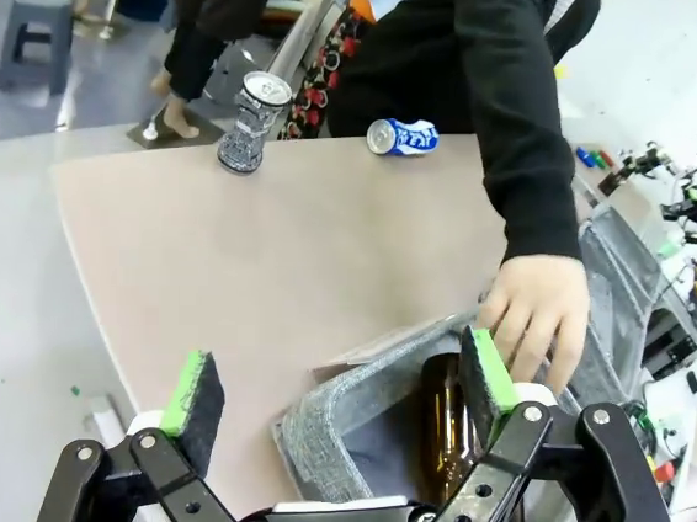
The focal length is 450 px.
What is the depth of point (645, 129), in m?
2.54
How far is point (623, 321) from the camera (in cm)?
64.1
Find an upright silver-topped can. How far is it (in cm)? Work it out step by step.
Pixel: (250, 123)
Endpoints: (235, 173), (272, 73)
Size in the image = sqrt((272 - 235)^2 + (173 - 73)^2) = 107 px
Actual size: about 11.9 cm
Distance from the camera = focal length * actual size / size in the image = 450 * 11.9 / 107 = 50.0 cm
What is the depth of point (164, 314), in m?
0.35
